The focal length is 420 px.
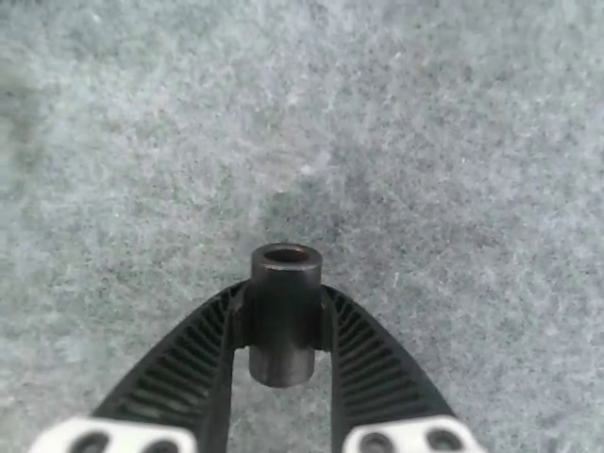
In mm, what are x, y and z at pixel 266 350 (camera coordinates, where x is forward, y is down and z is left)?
(114, 33, 12)

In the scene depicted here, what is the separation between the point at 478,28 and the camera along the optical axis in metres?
0.141

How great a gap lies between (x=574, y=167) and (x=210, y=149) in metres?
0.123

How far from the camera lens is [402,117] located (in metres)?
0.140

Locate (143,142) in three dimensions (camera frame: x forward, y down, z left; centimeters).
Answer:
(13.4, -2.6, 5.2)

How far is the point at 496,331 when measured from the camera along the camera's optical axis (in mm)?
147

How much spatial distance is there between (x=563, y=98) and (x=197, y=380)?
0.145m

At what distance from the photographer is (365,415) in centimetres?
8.0

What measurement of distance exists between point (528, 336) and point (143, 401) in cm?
12.7

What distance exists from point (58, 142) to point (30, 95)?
0.64 inches

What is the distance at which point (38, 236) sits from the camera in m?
0.132

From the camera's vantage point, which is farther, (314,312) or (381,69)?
(381,69)

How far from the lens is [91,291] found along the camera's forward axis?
13.4 cm

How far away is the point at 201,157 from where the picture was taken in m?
0.135

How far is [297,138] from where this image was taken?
0.451ft

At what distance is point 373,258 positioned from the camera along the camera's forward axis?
0.464ft

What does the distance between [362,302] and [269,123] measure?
6.6cm

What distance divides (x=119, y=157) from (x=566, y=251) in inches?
6.00

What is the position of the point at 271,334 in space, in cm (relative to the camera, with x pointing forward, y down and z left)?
(11.2, 2.8, 1.1)
